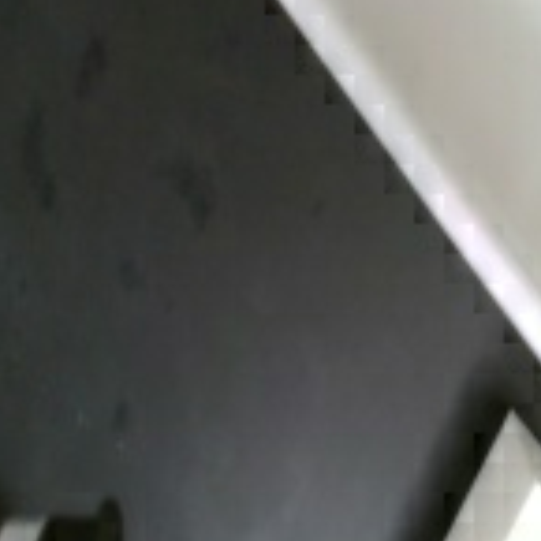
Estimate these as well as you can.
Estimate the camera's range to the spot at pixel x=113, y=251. approximately 22.5cm
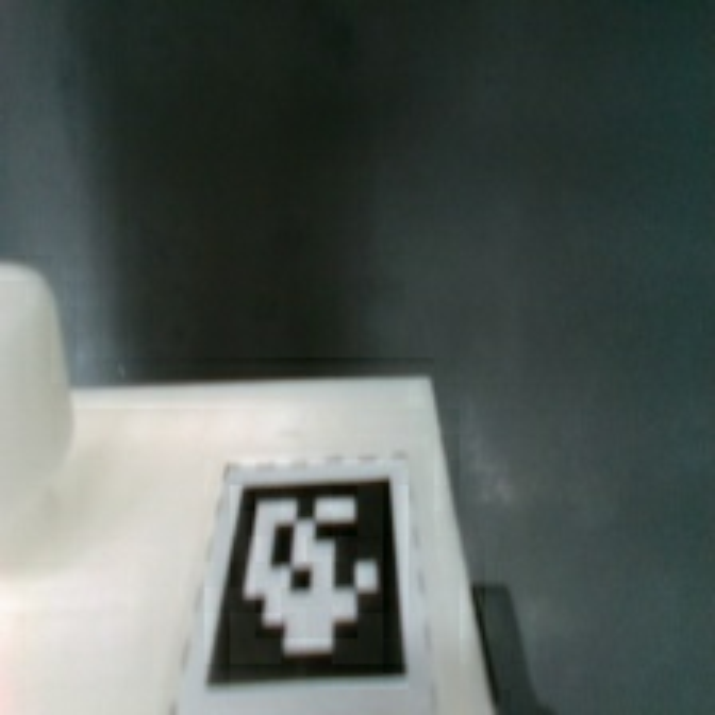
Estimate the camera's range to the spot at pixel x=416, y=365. approximately 14.0cm
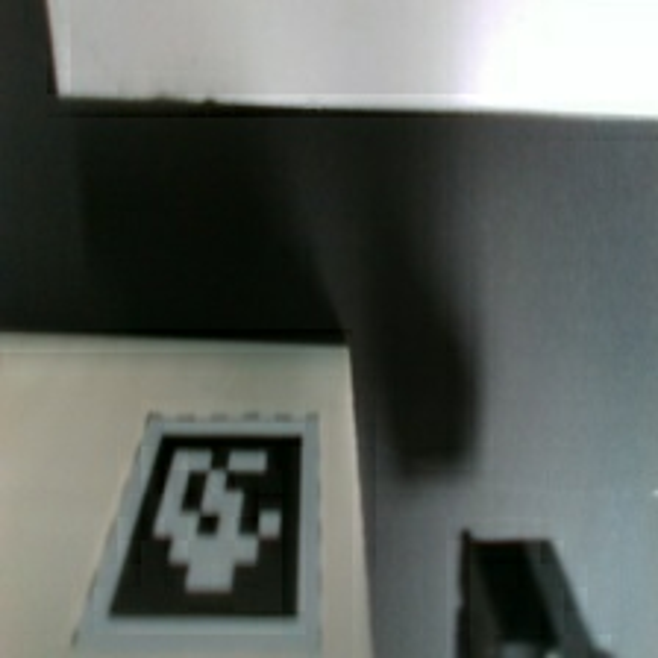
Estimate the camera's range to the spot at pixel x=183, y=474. approximately 6.4cm
